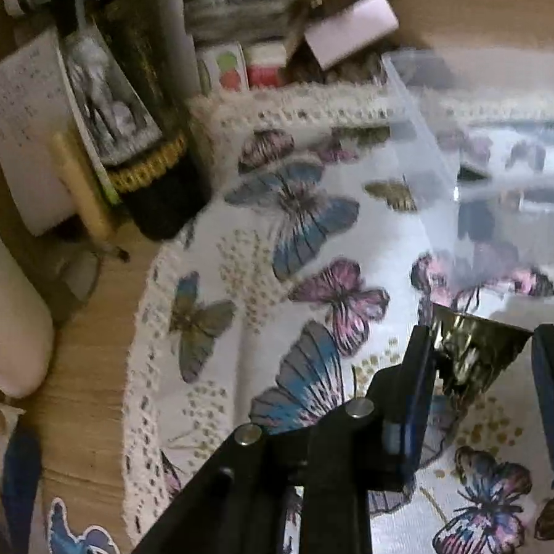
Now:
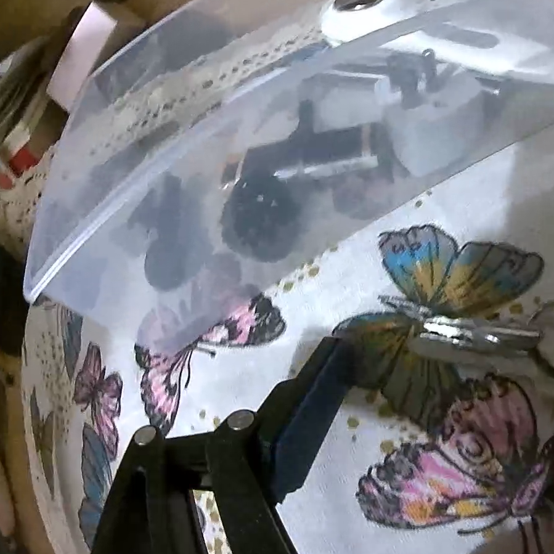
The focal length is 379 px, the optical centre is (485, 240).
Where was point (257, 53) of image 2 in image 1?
[490, 108]
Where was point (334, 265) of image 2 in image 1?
out of view
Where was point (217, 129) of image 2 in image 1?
out of view
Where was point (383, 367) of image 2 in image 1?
out of view
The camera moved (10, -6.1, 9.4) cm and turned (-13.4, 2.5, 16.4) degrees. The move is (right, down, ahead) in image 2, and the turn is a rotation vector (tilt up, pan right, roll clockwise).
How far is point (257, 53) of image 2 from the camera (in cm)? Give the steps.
Same point in image 1: (490, 108)
Lens distortion: too large to triangulate
Depth by eye ≈ 19.9 cm
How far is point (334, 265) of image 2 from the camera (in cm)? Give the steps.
Same point in image 1: out of view, so can't triangulate
Depth by eye ≈ 12.8 cm
